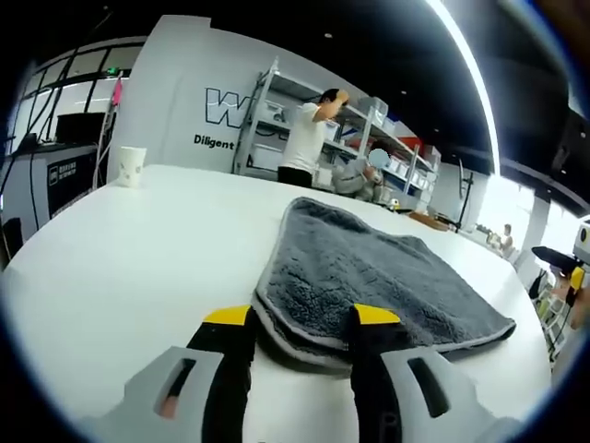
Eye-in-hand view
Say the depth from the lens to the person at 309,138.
1.59 meters.
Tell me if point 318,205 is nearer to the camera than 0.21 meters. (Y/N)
N.
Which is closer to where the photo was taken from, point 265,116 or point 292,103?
Point 265,116.
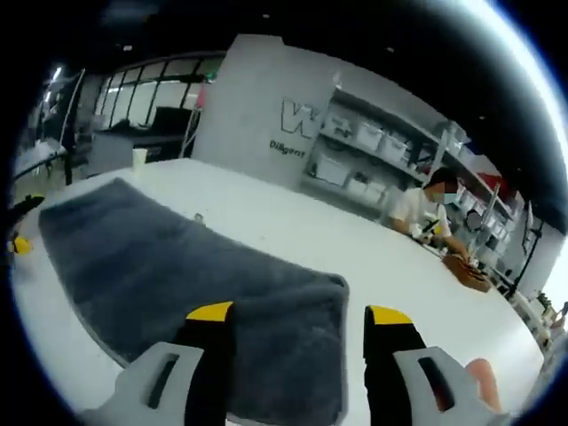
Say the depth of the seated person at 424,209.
1.18 meters.
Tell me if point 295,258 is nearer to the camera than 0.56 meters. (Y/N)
Y.
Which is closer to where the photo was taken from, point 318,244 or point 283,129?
Point 318,244.
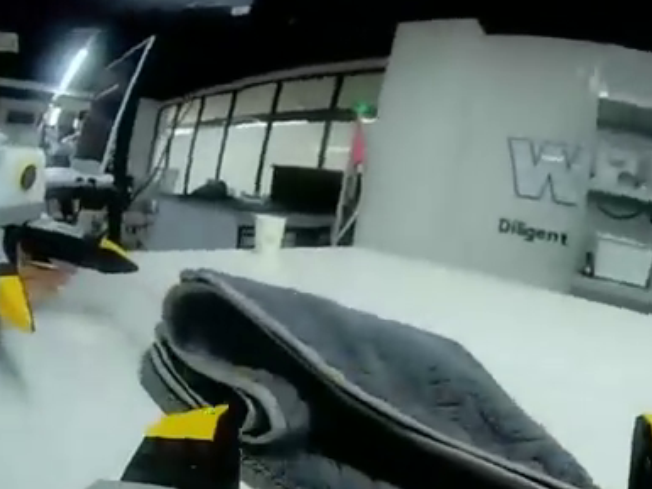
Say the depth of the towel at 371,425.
0.16 meters.
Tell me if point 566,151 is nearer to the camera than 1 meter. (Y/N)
N.
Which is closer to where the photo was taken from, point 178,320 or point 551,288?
Point 178,320.
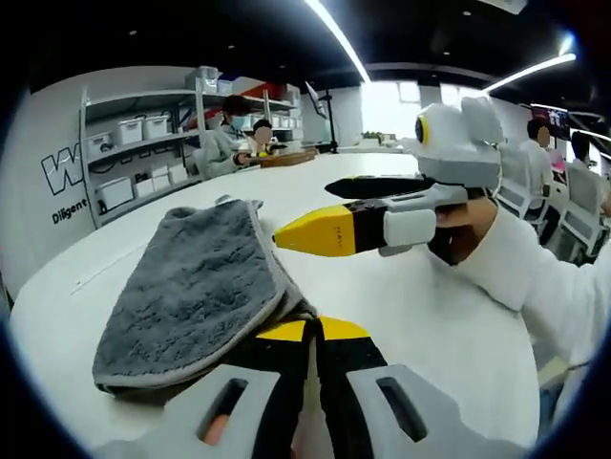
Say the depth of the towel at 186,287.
0.16 meters.
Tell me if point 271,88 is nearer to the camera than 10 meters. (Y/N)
Y.
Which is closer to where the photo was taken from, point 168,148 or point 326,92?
Point 326,92.
